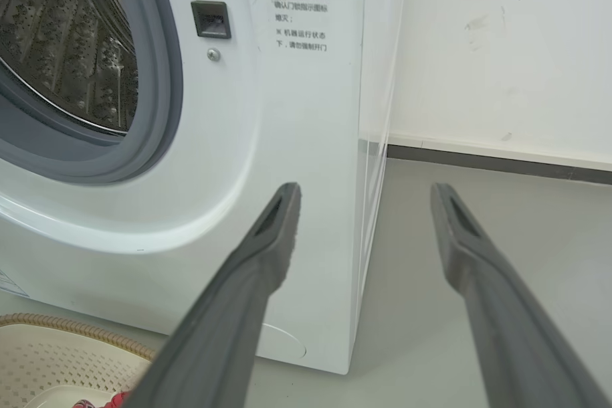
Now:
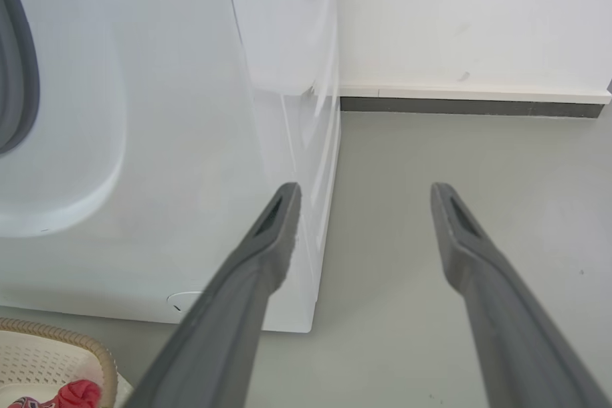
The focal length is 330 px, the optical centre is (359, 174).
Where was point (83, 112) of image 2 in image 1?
[205, 160]
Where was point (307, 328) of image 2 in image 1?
[344, 370]
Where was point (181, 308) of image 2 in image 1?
hidden
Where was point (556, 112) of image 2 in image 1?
[598, 179]
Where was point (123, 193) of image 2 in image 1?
[221, 229]
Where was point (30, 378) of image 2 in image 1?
[84, 381]
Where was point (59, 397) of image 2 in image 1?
[112, 404]
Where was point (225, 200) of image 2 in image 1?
[307, 245]
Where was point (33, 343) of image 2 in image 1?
[103, 349]
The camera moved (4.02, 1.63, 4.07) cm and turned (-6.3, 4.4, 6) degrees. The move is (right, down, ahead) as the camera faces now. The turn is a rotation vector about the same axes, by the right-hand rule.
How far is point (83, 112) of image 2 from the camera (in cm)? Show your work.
Match in image 1: (205, 160)
Lens distortion: too large to triangulate
Depth ≈ 22.8 cm
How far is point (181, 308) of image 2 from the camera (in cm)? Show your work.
Match in image 1: hidden, so can't triangulate
Depth ≈ 40.6 cm
